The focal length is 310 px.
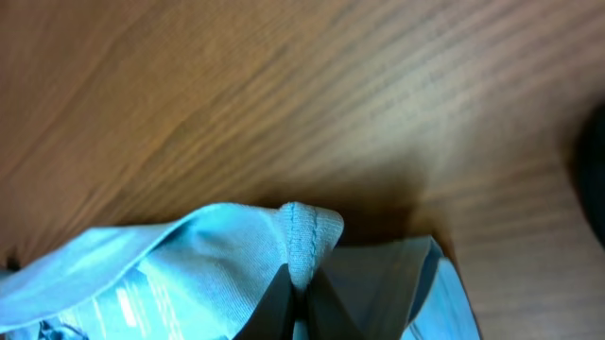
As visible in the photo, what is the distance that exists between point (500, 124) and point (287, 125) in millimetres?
120

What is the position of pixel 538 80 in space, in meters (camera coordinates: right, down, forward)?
(0.110, -0.041, 0.141)

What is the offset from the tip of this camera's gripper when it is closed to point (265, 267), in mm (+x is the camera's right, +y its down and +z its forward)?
(-24, 34, 119)

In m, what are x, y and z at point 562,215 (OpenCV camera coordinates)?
(0.124, 0.022, 0.143)

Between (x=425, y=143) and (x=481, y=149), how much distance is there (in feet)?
0.088

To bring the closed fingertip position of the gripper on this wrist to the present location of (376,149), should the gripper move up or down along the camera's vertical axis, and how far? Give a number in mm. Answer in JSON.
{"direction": "up", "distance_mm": 46}

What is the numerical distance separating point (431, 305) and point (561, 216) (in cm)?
7.9

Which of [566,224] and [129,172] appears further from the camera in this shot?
[129,172]

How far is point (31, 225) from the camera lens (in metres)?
0.398

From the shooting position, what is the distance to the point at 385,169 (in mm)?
178

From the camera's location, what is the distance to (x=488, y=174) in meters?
0.155

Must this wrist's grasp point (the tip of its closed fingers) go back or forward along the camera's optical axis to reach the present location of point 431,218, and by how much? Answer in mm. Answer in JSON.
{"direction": "forward", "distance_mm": 76}

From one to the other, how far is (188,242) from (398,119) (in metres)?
0.180

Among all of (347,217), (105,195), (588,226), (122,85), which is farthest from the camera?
(105,195)

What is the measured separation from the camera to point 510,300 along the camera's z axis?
0.158 m

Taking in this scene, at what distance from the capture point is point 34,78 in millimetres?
345

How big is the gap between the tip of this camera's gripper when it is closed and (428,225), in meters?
0.106

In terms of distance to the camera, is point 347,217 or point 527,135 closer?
point 527,135

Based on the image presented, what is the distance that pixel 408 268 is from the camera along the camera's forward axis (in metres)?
0.161

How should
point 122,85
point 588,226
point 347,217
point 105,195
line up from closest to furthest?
point 588,226 < point 347,217 < point 122,85 < point 105,195

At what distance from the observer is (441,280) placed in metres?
0.168

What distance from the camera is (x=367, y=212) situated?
187mm

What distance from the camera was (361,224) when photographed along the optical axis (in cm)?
18.9

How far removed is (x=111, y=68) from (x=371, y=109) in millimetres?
247

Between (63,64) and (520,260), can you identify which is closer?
(520,260)

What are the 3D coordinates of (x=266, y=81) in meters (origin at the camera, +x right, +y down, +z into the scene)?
(-0.023, -0.059, 0.207)

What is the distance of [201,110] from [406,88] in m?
0.150
